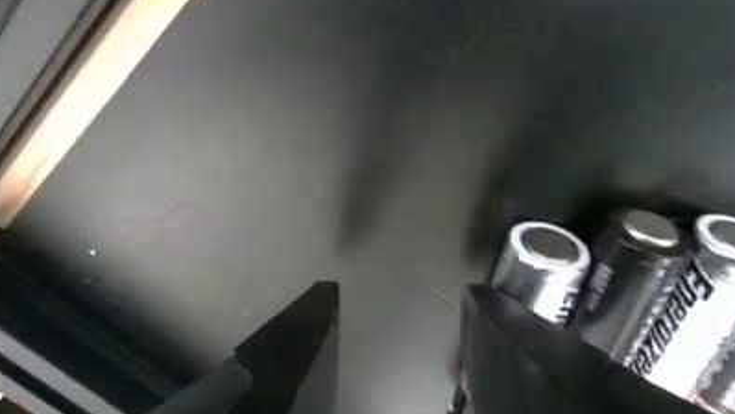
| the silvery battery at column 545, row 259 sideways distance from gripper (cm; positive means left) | -2.3 |
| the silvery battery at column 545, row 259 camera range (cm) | 10.0 |
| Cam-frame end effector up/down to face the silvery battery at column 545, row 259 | up |
